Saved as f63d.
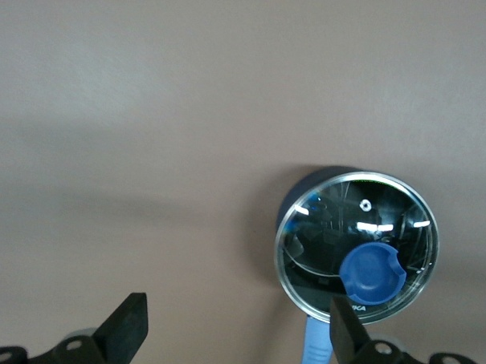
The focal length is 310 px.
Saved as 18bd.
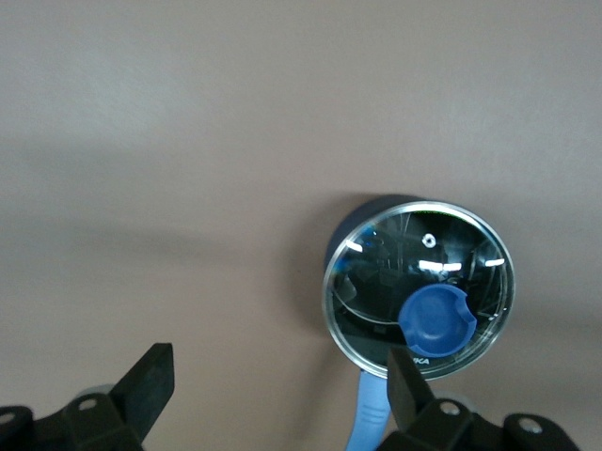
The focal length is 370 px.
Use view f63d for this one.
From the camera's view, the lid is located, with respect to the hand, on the right.
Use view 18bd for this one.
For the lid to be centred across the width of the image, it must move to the left.
